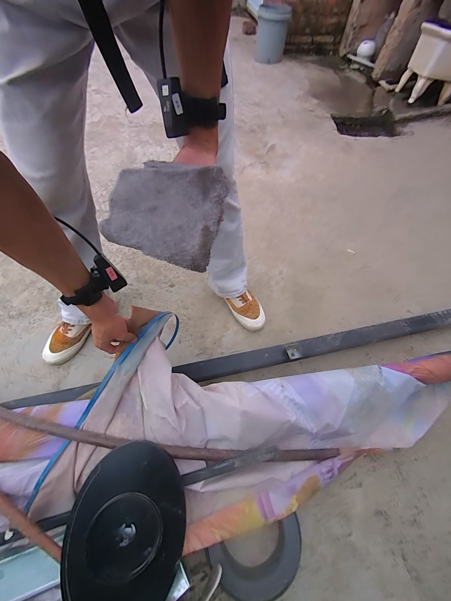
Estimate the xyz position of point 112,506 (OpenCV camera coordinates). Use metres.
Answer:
(-0.220, 0.402, 0.479)

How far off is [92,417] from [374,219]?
139.4cm

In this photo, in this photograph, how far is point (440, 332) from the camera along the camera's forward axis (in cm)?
83.6

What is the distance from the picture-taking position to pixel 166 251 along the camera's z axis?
38.7 cm

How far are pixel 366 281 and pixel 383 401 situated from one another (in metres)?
0.55

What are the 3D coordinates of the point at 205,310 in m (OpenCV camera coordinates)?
(-0.075, 0.038, 0.892)

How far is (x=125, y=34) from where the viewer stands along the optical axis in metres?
0.43

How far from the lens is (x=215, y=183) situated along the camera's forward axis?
380 mm

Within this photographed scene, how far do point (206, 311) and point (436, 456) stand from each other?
0.77 meters

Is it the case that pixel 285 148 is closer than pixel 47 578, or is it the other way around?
pixel 47 578

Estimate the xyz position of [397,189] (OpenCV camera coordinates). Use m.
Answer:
(0.962, -0.622, 1.376)

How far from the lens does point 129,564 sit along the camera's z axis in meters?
0.46

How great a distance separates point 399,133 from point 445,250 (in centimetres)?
111.2

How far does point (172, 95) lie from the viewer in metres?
0.35

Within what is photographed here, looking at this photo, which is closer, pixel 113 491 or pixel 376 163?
pixel 113 491

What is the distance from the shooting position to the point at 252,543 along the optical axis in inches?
21.77

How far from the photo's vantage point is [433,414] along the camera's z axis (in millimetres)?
631

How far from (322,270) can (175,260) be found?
77.6 centimetres

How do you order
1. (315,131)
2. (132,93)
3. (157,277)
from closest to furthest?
(132,93) < (157,277) < (315,131)

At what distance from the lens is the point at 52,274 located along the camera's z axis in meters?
0.36

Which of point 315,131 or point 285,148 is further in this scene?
point 315,131

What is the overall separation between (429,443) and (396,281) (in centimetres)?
57.9

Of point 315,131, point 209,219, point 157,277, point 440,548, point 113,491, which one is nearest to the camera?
point 209,219
